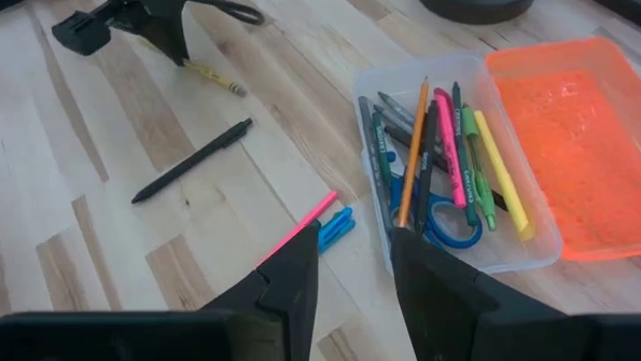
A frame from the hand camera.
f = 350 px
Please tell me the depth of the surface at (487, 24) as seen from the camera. ~0.417 meters
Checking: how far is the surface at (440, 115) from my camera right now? ~0.346 meters
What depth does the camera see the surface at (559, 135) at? ~0.340 meters
